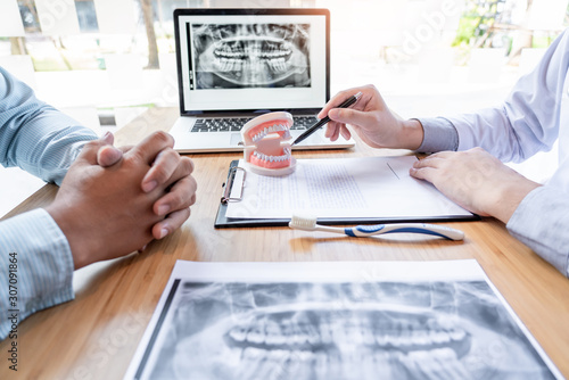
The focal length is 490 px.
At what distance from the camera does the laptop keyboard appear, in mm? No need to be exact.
Roughly 860 mm.
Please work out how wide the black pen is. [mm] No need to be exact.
Roughly 8 mm.
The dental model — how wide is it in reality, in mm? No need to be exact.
Roughly 62 mm.
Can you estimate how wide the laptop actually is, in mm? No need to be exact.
Roughly 286 mm.
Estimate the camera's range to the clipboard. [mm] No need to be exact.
Roughly 551 mm.
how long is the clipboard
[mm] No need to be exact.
Roughly 312 mm.
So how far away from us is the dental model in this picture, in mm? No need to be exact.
Roughly 673 mm.
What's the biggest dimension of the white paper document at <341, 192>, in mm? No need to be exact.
Roughly 295 mm.
